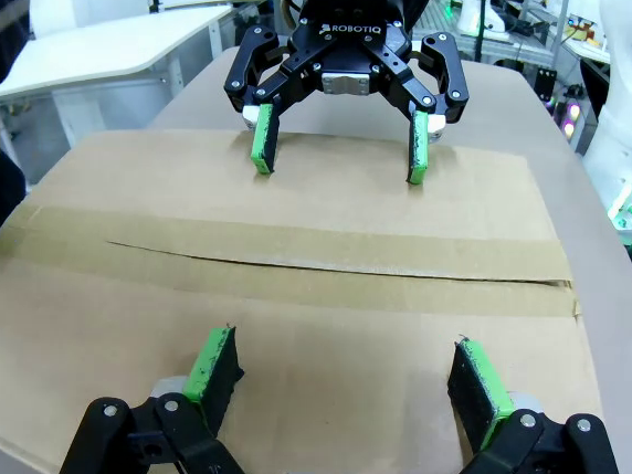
Estimate how far the spot at x=509, y=24 lies from the tape @ x=294, y=261 in the physical scene.
a. 389 millimetres
b. 812 millimetres
c. 1695 millimetres
d. 187 millimetres

c. 1695 millimetres

Which is the more distant of the tape @ x=294, y=261 and the spot at x=549, y=62?
a. the tape @ x=294, y=261
b. the spot at x=549, y=62

b. the spot at x=549, y=62

So how far away from us is the spot at x=164, y=410 in this picture?
a. 30 millimetres
b. 54 millimetres
c. 95 millimetres
d. 17 millimetres

c. 95 millimetres

Can you tell how far the spot at x=606, y=164 is from the camera?
a. 515 millimetres
b. 909 millimetres

a. 515 millimetres

